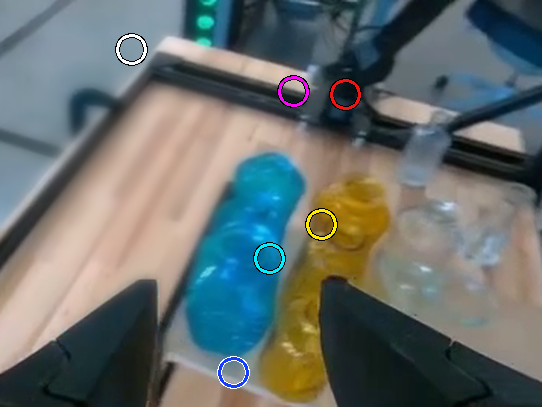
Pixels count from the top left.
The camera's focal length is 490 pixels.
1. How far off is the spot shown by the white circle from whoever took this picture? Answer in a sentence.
I'd estimate 270.9 cm.
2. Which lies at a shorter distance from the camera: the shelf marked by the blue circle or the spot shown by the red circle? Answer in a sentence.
Pretty sure it's the shelf marked by the blue circle.
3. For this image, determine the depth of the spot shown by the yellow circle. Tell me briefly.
About 46.7 cm from the camera.
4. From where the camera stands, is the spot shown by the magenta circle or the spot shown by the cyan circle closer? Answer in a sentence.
That's the spot shown by the cyan circle.
